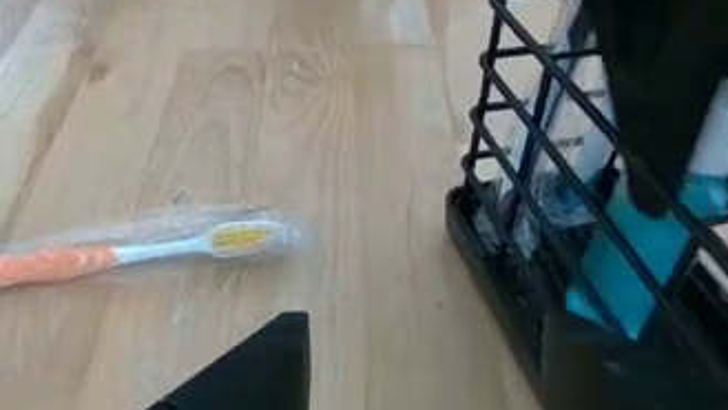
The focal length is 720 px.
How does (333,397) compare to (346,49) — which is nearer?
(333,397)

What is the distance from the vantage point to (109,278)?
268 millimetres

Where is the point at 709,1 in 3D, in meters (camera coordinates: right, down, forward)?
(0.077, -0.045, 0.159)

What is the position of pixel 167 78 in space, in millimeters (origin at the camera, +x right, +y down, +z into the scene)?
(-102, -65, 369)

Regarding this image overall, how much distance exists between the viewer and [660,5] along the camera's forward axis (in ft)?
0.552

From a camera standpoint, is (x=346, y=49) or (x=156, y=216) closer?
(x=156, y=216)

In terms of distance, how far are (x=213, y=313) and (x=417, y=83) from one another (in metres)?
0.179

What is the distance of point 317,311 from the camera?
0.856ft

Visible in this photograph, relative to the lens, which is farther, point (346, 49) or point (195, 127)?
point (346, 49)

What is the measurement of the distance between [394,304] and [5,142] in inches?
7.76

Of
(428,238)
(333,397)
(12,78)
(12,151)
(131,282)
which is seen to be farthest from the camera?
(12,78)

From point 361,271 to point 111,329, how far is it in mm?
94

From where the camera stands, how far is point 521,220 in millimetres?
248

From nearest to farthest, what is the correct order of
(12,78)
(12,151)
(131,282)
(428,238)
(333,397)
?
(333,397)
(131,282)
(428,238)
(12,151)
(12,78)

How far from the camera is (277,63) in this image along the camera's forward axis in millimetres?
387

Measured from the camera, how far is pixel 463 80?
0.382 m

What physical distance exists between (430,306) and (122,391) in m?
0.112

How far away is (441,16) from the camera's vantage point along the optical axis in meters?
0.433

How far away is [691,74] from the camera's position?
173 millimetres

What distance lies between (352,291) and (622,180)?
0.108 metres

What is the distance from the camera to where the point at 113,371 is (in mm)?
237

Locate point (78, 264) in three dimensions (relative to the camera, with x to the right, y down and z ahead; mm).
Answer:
(-108, 23, 266)

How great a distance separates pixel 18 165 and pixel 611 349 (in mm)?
292
